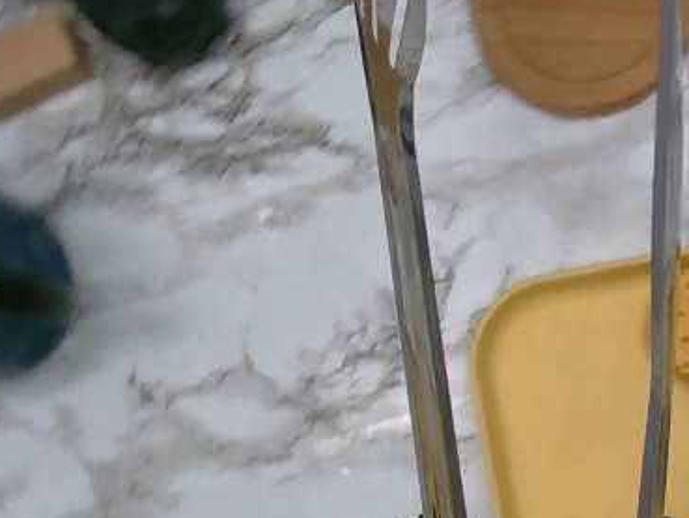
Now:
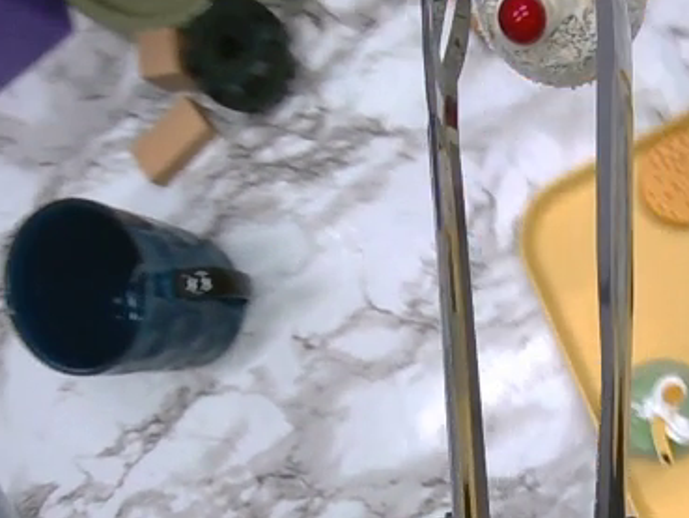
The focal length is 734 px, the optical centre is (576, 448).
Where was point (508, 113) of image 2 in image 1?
[502, 169]
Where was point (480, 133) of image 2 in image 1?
[457, 183]
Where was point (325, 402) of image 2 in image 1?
[151, 479]
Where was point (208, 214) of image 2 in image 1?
[51, 180]
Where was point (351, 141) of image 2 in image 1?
[279, 142]
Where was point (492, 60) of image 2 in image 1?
[495, 95]
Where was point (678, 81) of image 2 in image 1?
out of view
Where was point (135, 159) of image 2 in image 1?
out of view
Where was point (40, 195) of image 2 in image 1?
out of view
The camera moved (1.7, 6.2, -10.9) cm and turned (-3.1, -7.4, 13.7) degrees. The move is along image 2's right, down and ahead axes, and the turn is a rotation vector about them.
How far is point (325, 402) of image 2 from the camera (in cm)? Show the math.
Same point in image 1: (151, 479)
Lens distortion: small
Without the rotation = (151, 479) rotated by (3.1, 7.4, -13.7) degrees = (283, 521)
Shift in y = 521 - 402 = 119 px
Pixels from centre = 521 - 448 = 73 px
Depth = (focal length · move down - pixels from centre · move ahead) / shift = (734 · 6.2 - 73 · (-10.9)) / 119 = (4550.8 - (-795.7)) / 119 = 5346.5 / 119 = 44.9 cm
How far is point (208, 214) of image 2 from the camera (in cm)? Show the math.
Same point in image 1: (51, 180)
Lens distortion: too large to triangulate
Depth ≈ 44.5 cm
